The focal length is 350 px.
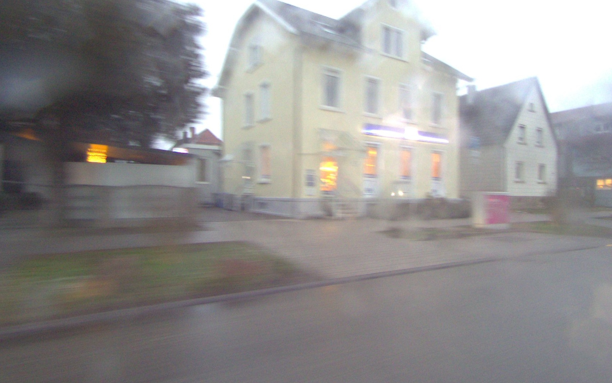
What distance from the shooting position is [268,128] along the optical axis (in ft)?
64.9

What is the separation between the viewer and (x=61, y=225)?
11.6 meters

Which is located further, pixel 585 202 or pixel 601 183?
pixel 601 183

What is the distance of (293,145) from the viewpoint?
17348 mm

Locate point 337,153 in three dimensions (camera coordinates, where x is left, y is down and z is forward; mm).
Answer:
(-1433, -1663, 16151)

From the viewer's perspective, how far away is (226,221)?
1414 centimetres

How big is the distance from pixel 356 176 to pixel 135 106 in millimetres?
11015

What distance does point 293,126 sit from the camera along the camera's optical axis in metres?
17.4

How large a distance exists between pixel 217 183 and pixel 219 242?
61.7ft

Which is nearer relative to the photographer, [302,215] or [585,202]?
[302,215]

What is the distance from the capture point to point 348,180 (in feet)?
60.9

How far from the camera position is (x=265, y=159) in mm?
20996

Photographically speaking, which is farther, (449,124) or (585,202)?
(585,202)

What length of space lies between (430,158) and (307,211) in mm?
10036

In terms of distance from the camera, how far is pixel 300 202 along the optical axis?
17.0 metres

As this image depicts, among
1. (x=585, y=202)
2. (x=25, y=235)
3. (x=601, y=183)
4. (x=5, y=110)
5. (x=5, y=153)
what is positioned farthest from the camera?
(x=601, y=183)

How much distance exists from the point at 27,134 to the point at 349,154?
532 inches

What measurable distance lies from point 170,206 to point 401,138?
16.6 metres

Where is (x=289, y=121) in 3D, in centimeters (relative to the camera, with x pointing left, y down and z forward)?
(83, -337, 1768)

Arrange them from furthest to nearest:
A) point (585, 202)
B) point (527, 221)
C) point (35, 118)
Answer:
point (585, 202)
point (527, 221)
point (35, 118)

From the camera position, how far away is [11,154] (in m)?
20.3

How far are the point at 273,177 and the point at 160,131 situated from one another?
9.27m

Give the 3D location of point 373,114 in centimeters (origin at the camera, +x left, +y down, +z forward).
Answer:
(-374, -408, 1949)
